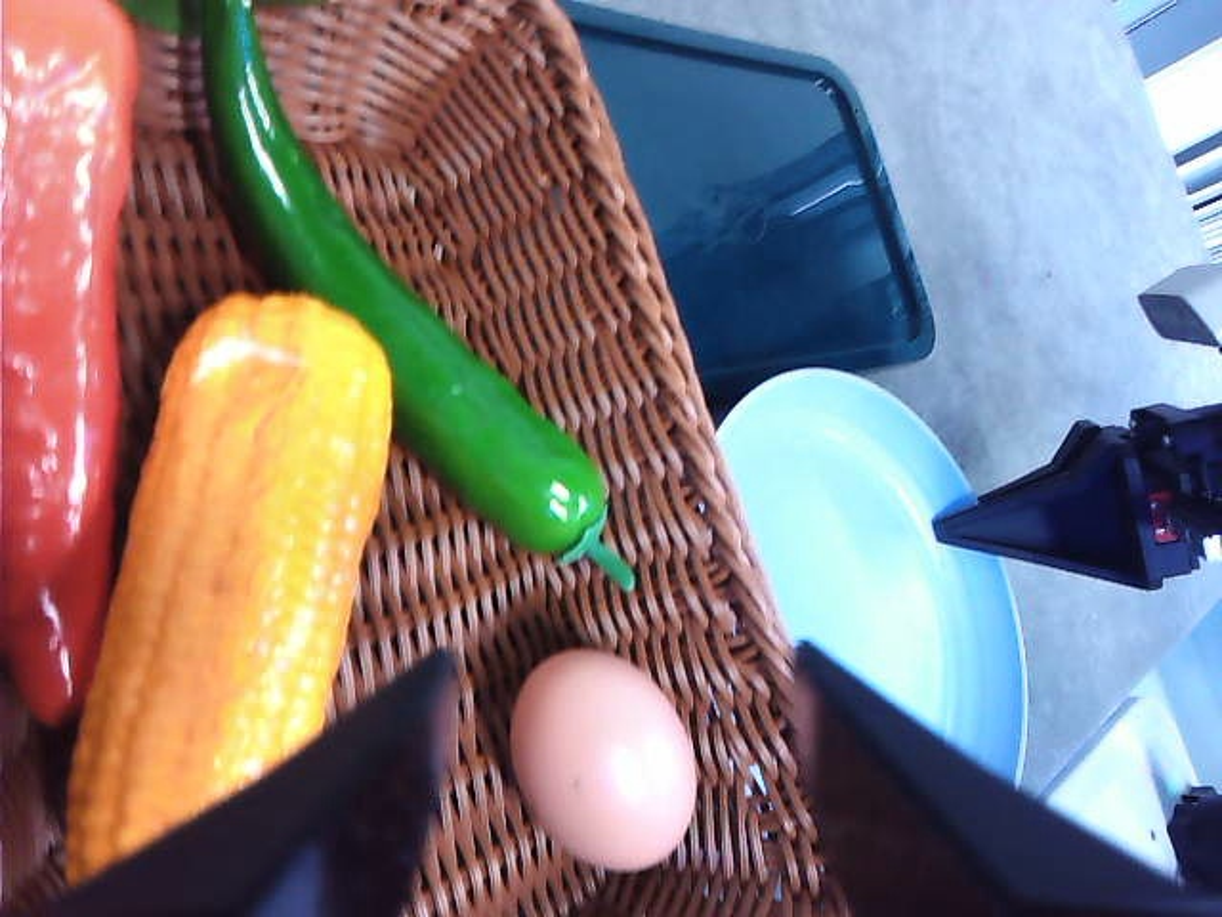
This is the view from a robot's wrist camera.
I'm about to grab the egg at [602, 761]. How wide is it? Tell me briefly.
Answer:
4.4 centimeters, roughly.
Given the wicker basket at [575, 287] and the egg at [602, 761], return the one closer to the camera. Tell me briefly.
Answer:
The nearer one is the egg.
